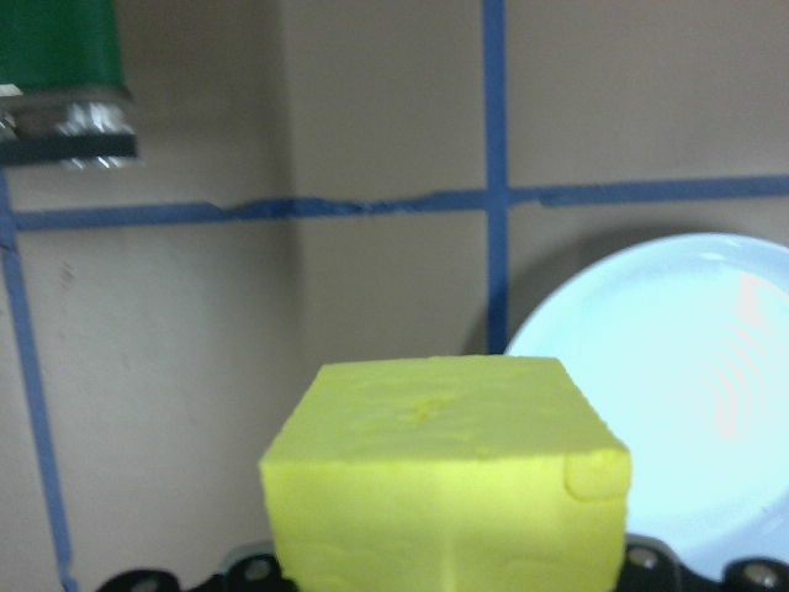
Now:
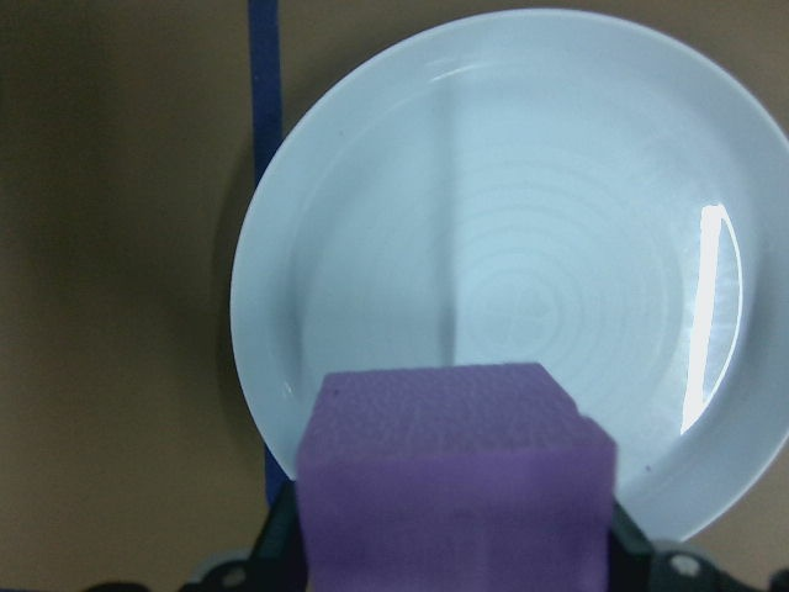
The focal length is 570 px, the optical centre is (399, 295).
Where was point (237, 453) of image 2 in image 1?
hidden
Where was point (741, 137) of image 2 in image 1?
out of view
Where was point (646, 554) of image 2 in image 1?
on the gripper
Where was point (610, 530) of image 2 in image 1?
on the gripper
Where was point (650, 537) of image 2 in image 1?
on the gripper
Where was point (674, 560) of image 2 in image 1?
on the gripper
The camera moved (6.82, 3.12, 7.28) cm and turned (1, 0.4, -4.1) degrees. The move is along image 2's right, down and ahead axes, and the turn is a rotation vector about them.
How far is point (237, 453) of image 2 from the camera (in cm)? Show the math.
Match in image 1: hidden, so can't triangulate
Estimated depth ≈ 24.0 cm
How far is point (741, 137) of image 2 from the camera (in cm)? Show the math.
Match in image 1: out of view, so can't triangulate
Estimated depth ≈ 19.4 cm
